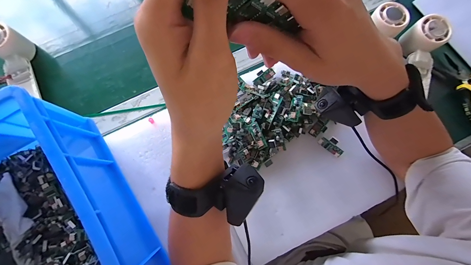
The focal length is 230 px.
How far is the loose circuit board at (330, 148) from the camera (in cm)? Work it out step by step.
Edge pixels: (320, 138), (342, 153)
Actual size ≈ 4.2 cm
Size in the image = √((342 - 320)² + (153 - 138)²) = 27 px
Depth = focal length × actual size / size in the image = 230 × 4.2 / 27 = 35.8 cm
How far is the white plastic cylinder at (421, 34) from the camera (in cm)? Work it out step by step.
Edge pixels: (402, 49), (449, 23)
Actual size ≈ 9.3 cm
Size in the image = √((449 - 402)² + (49 - 23)²) = 54 px
Depth = focal length × actual size / size in the image = 230 × 9.3 / 54 = 39.6 cm
